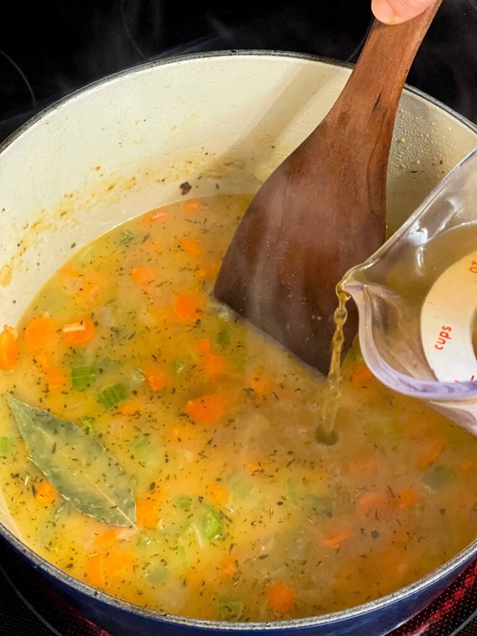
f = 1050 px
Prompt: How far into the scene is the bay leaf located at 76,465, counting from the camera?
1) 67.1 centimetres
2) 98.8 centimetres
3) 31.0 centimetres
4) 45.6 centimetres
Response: 4) 45.6 centimetres

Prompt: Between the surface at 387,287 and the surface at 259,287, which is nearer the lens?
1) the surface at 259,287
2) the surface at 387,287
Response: 2) the surface at 387,287

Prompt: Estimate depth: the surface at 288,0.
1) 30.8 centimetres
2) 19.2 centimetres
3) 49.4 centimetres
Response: 3) 49.4 centimetres

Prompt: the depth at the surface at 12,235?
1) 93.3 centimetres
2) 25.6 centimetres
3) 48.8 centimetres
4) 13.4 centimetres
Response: 3) 48.8 centimetres

